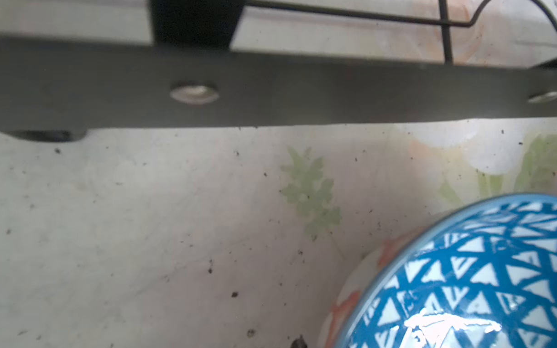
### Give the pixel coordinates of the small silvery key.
I'd need a view that shows the small silvery key, and this one doesn't.

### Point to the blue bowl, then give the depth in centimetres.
(500,346), 11.1 centimeters

